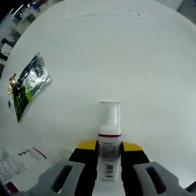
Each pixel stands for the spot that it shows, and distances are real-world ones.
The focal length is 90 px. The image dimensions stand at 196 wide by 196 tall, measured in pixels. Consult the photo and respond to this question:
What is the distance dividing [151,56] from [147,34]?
0.251ft

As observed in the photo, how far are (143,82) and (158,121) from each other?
2.77 inches

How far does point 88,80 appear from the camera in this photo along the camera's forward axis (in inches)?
5.47

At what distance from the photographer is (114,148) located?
91mm

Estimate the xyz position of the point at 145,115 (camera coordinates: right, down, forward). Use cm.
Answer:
(7.3, 2.8, 11.8)

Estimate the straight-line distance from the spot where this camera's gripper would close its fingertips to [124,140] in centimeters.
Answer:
1.8

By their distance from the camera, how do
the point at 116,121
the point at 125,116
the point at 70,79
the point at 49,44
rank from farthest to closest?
the point at 49,44
the point at 70,79
the point at 125,116
the point at 116,121

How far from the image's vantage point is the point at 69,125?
0.132 m

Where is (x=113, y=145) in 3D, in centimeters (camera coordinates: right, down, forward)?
(1.7, 5.7, 9.2)

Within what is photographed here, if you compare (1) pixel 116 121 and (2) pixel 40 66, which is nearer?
(1) pixel 116 121

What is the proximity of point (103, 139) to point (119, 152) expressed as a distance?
28 millimetres

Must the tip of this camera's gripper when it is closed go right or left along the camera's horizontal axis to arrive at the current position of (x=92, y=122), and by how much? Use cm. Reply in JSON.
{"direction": "left", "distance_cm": 3.2}

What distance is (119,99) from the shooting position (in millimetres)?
128

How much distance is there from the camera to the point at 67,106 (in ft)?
0.452

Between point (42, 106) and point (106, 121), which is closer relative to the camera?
point (106, 121)

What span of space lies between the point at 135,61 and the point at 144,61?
0.019 metres

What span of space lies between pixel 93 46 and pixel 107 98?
10.8cm

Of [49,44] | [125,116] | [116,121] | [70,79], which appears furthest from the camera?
[49,44]

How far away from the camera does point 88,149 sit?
82 mm

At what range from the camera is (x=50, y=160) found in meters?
0.128

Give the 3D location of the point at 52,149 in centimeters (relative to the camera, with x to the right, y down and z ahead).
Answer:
(-9.2, 10.0, 13.0)

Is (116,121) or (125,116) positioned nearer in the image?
(116,121)

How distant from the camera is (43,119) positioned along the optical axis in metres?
0.141

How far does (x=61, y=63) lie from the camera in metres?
0.154

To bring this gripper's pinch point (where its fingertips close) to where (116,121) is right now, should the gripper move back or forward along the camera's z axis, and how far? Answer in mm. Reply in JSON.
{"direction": "back", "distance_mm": 23}

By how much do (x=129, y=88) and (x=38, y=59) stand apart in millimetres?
219

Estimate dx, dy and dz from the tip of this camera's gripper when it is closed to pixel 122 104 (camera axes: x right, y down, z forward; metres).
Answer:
(0.012, -0.050, 0.002)
